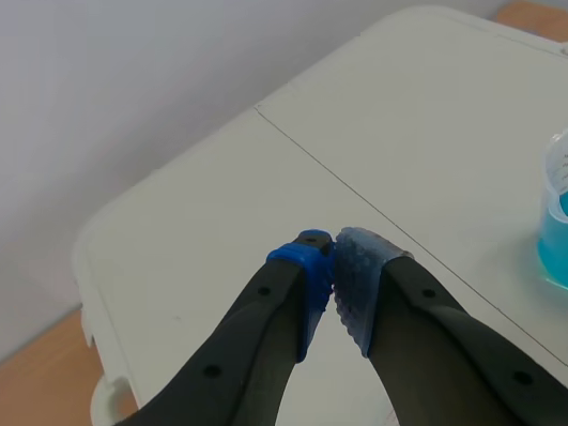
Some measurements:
<question>How far from the camera would you say the point at (22, 108) is? A rough figure will do. Tell me briefly.</question>
<answer>About 21 in from the camera.</answer>
<question>Give me the range from the camera to the point at (310, 365). A rough figure will do. Tell me briefly.</question>
<answer>It's 12 in away.</answer>
<question>Who's farther from the camera here, the point at (259, 393) or the cream bench at (217, 213)? Tell me briefly.</question>
<answer>The cream bench at (217, 213) is farther.</answer>
